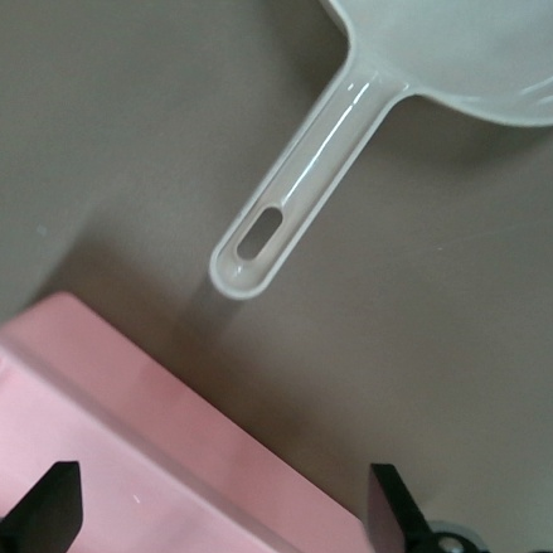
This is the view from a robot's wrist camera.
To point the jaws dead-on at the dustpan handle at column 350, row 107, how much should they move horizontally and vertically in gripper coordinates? right: 5.3 cm; up: 14.7 cm
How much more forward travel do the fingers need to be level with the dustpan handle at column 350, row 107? 6.9 cm
